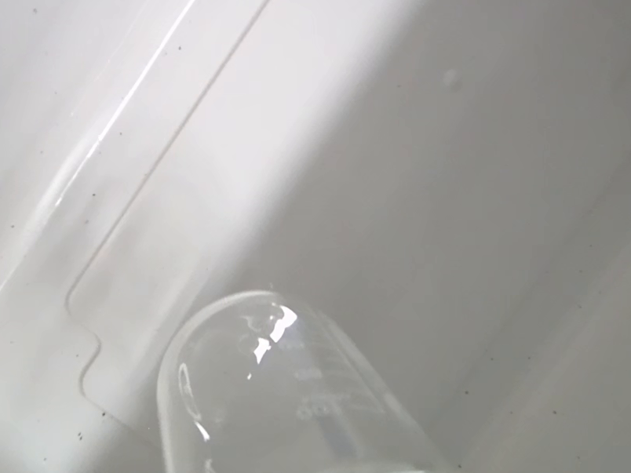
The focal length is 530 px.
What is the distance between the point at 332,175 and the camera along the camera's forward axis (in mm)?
193

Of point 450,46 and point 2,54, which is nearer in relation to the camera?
point 2,54

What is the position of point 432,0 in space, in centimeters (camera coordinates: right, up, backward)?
(3.7, 7.6, -19.7)

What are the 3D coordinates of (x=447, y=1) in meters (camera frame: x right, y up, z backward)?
(0.042, 0.076, -0.199)

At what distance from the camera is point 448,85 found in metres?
0.20

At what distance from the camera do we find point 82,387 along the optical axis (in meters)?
0.17

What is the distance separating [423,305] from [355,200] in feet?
0.15

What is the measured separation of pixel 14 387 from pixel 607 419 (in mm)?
225

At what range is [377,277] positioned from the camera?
0.20 m

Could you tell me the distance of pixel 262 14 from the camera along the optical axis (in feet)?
0.59

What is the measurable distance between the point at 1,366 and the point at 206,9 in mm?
135

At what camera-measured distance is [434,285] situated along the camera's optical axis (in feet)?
0.69

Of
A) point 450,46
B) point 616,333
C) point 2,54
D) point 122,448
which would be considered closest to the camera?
point 2,54

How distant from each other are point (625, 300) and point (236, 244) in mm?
148

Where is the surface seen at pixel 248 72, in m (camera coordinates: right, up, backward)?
(-0.024, 0.052, -0.180)

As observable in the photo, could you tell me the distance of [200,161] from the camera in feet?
0.59

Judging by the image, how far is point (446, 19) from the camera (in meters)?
0.20

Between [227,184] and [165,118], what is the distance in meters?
0.03

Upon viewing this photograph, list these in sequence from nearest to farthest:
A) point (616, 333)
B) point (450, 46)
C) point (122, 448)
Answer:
1. point (122, 448)
2. point (450, 46)
3. point (616, 333)

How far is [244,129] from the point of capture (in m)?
0.18

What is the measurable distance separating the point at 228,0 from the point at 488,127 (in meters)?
0.10

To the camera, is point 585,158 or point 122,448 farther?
point 585,158

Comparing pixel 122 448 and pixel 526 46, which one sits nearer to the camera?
pixel 122 448
